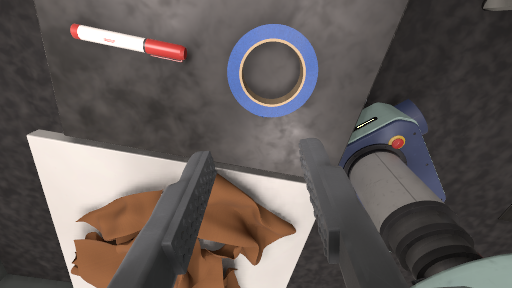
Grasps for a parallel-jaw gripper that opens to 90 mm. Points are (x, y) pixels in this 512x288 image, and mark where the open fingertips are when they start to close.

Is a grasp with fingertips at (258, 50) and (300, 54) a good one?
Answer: No

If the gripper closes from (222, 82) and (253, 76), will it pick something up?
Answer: Yes

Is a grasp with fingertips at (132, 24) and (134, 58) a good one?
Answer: Yes

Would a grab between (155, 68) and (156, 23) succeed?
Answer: Yes

